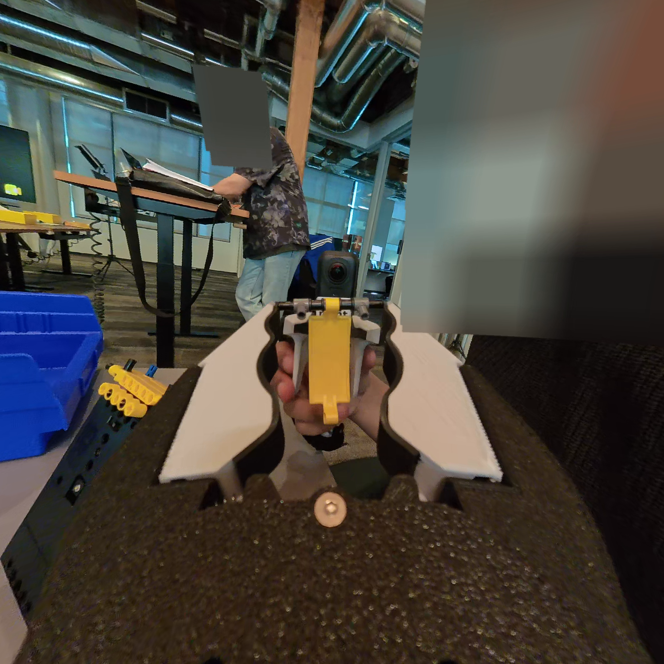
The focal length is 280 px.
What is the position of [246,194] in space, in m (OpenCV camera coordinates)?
(-0.531, -0.851, 1.721)

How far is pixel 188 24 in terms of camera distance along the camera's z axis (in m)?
3.021

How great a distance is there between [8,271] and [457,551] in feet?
15.897

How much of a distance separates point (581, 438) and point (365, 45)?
290.5 centimetres

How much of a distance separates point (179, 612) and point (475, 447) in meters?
0.064

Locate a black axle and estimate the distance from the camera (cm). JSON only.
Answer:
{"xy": [316, 306], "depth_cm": 14.7}

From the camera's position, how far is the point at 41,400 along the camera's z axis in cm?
22.8

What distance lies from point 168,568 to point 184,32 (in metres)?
4.879

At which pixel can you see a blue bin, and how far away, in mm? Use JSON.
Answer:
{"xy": [39, 374], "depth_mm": 219}

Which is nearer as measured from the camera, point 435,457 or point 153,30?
point 435,457

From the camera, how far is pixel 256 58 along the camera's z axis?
3.037 meters

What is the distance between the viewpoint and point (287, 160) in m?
1.636

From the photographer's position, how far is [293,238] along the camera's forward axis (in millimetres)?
1702

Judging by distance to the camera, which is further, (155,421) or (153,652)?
(155,421)

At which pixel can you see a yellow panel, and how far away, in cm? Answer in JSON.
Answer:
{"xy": [329, 361], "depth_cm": 15.5}

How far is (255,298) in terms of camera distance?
188.5 cm

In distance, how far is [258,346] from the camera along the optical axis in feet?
0.329

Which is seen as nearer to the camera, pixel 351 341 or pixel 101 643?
pixel 101 643

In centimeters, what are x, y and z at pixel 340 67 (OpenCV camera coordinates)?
(7.0, -228.4, 240.3)

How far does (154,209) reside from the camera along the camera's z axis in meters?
1.278
